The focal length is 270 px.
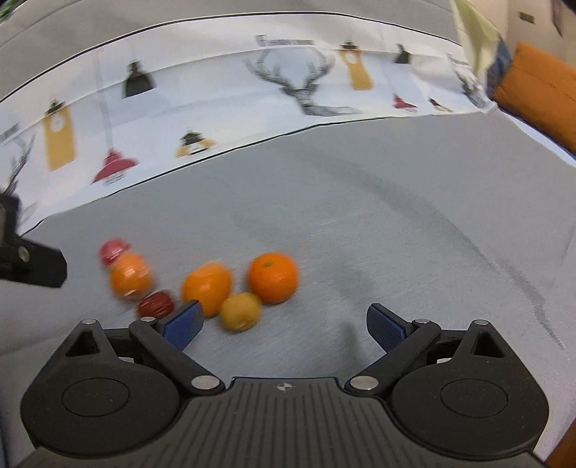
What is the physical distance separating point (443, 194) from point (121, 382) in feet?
1.087

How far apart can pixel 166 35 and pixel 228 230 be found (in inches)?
15.37

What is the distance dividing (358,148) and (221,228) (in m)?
0.232

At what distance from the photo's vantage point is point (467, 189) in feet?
0.935

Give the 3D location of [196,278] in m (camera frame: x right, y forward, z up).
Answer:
(-0.062, 0.176, -0.025)

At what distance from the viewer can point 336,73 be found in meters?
0.479

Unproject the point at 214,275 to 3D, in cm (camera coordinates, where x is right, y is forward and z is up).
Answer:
(-4.9, 17.9, -2.3)

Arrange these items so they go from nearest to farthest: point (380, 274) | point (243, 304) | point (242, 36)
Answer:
1. point (243, 304)
2. point (380, 274)
3. point (242, 36)

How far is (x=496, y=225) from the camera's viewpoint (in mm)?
236

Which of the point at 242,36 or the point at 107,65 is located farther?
the point at 242,36

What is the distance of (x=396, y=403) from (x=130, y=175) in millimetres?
408

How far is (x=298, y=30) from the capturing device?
0.419 m

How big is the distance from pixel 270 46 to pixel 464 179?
0.410 meters

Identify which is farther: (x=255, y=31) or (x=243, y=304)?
(x=255, y=31)

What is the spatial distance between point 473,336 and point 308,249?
162 millimetres

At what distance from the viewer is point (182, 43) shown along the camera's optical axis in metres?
0.350

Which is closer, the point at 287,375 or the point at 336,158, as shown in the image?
the point at 287,375

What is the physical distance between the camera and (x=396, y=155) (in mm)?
346

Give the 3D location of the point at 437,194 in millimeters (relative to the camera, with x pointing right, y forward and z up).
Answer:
(177, 278, 56)

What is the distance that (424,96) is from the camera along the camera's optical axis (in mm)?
568

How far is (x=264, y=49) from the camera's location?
1.349 ft

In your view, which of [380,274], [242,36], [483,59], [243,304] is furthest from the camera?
[483,59]

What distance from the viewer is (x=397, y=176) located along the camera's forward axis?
0.997ft
